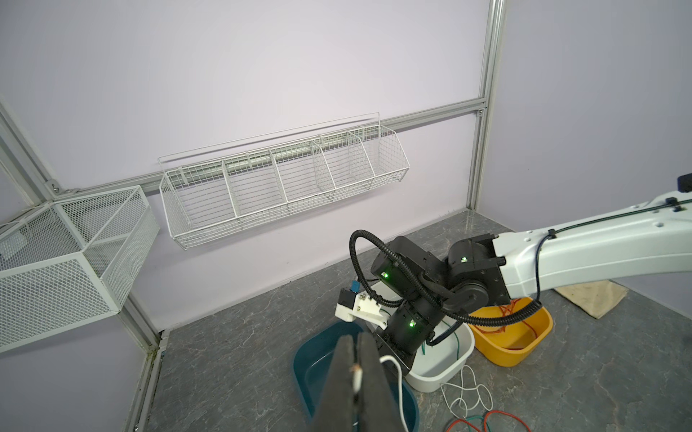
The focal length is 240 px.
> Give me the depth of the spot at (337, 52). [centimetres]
61.9
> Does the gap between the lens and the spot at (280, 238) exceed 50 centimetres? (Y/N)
Y
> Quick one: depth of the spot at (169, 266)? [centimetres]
64.3
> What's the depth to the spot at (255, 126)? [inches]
23.8
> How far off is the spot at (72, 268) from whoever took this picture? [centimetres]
31.0
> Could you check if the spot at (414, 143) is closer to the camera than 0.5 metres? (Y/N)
N
